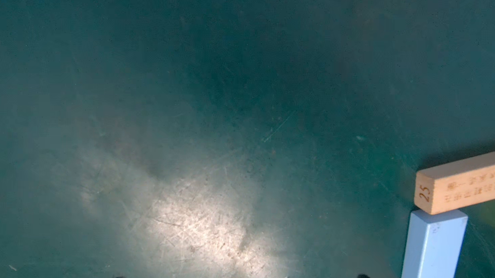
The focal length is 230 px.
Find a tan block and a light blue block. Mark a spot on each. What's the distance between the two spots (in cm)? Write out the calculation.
Tan block: pixel (490, 176), depth ≈ 14.0 cm
Light blue block: pixel (436, 232), depth ≈ 14.9 cm
Offset in the image plane ≈ 4.5 cm
Depth offset = 14.9 - 14.0 = 0.9 cm
Distance = √(offset in the image plane² + depth offset²) = √(4.5² + 0.9²) = 4.6 cm
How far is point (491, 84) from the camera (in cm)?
13.6
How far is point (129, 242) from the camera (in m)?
0.142
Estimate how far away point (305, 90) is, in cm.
12.5
